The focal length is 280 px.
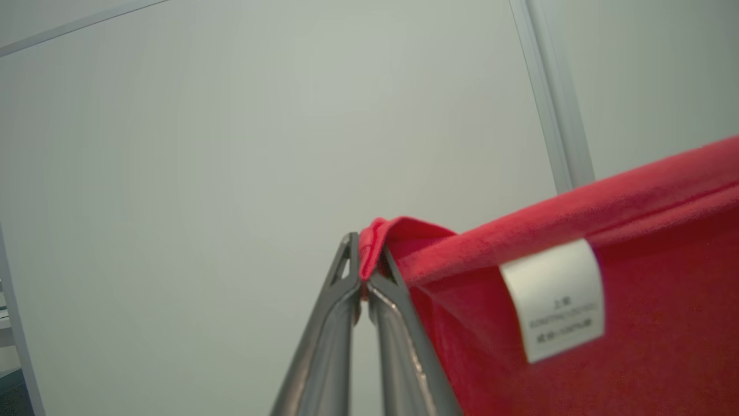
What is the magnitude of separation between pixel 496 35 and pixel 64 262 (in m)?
0.724

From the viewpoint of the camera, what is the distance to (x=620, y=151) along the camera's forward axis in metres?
0.427

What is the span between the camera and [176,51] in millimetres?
391

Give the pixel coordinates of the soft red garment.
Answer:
(652, 370)

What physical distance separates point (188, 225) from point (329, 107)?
0.257 metres

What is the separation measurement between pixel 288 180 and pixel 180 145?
15.7 cm

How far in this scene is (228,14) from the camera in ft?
1.319

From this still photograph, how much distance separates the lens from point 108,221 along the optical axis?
39.4 cm

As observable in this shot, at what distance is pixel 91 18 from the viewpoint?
0.389m

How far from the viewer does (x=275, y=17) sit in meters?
0.412

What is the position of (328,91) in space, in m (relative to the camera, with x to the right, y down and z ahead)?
(-0.055, -0.159, 0.410)

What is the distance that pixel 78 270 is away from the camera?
0.392 metres

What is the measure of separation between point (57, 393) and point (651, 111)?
978 mm

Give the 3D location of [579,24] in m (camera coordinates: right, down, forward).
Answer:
(0.322, -0.269, 0.414)

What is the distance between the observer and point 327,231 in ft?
1.302
